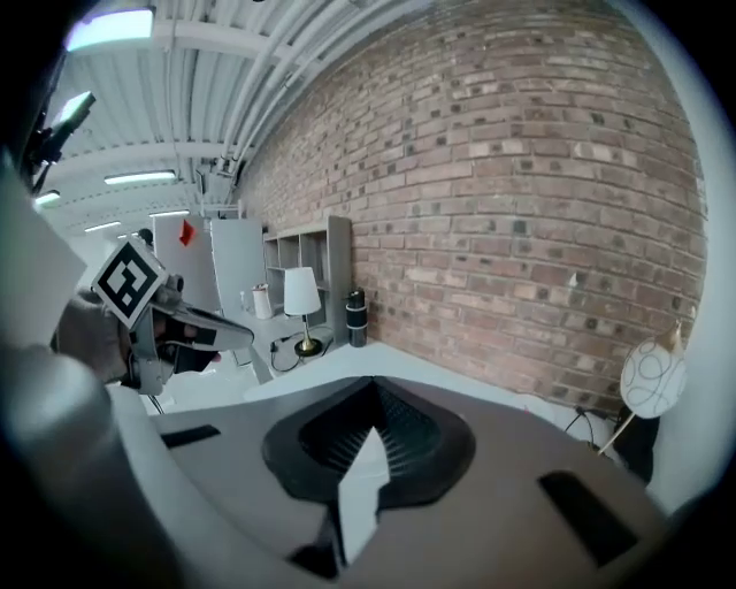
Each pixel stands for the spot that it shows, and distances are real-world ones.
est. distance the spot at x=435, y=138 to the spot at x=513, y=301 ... 23.1 inches.
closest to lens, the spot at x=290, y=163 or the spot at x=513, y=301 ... The spot at x=513, y=301.
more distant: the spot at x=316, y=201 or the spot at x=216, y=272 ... The spot at x=216, y=272.
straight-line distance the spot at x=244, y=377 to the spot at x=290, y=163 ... 74.6 inches.
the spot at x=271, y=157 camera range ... 50.6 inches.
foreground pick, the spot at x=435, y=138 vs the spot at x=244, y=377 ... The spot at x=435, y=138.
